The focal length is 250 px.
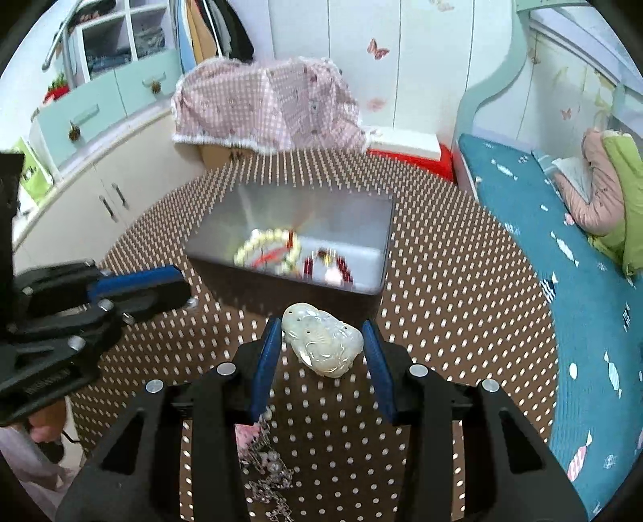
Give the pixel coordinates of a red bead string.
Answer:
[342,267]

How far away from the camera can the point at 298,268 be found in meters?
0.227

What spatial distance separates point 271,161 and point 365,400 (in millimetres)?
370

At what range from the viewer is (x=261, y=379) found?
0.078 metres

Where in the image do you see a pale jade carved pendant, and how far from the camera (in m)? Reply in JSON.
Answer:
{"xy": [322, 341], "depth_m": 0.110}

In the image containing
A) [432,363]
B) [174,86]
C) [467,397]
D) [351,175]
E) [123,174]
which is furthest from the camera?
[174,86]

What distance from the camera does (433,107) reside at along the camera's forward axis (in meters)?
1.119

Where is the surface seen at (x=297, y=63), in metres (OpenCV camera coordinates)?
(-0.100, -0.838, 0.802)

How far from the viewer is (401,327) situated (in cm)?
18.6

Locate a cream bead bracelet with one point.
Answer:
(263, 241)

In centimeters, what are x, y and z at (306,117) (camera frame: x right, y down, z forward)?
(-6.8, -65.9, 100.1)

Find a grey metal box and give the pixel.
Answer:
(384, 237)

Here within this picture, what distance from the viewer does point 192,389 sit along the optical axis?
0.222 feet

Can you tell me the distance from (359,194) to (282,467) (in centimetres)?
21.0

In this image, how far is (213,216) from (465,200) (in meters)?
0.309

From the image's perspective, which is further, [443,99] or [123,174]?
[443,99]

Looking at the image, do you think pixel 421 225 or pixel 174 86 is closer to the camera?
pixel 421 225

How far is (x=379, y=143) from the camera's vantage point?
1.146 m

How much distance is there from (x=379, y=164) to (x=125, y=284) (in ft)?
1.196

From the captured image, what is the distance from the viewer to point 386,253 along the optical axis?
149 mm

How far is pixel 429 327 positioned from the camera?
186mm
